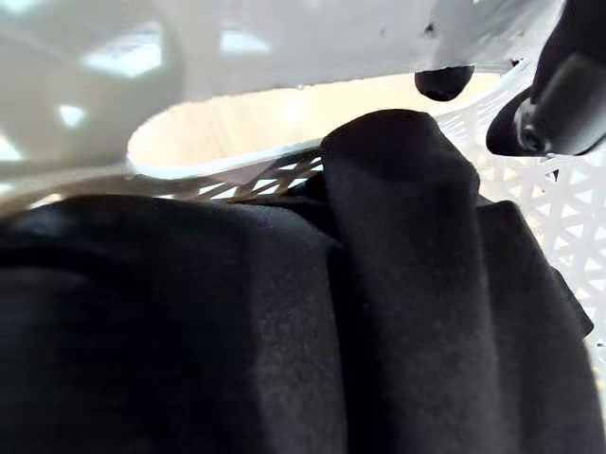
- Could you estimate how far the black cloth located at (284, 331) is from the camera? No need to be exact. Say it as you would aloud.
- Seven centimetres.
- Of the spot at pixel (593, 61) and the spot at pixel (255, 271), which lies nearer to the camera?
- The spot at pixel (593, 61).
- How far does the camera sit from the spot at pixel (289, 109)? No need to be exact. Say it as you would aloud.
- Seven centimetres.
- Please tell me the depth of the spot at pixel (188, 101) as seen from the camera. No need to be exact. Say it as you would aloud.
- Six centimetres.
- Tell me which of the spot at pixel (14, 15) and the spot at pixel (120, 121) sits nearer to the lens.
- The spot at pixel (14, 15).
